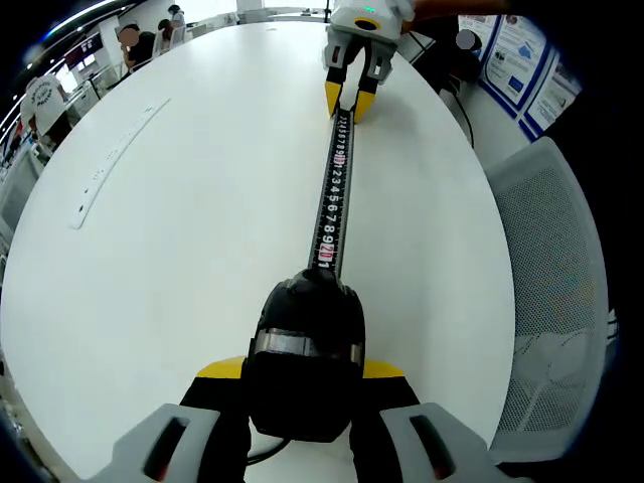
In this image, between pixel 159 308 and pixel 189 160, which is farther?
pixel 189 160

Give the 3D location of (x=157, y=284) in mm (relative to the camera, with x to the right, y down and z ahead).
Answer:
(-136, 27, 158)

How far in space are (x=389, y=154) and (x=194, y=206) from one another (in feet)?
0.735

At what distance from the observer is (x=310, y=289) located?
0.295 feet

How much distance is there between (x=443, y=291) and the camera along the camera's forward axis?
165mm

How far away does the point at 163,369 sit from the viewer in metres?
0.132

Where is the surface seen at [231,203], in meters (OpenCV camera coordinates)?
(-0.071, -0.048, 0.187)

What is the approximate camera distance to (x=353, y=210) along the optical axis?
18.9 centimetres

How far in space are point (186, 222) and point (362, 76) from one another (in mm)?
269

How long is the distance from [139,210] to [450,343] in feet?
1.143

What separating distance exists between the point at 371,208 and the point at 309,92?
0.237m

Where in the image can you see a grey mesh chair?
(558,282)

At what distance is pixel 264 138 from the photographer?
0.220 meters

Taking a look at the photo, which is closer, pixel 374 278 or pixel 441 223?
pixel 374 278

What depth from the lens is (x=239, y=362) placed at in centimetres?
9.4

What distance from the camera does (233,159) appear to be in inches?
8.17

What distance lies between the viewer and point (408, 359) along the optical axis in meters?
0.145

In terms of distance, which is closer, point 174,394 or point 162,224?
point 174,394
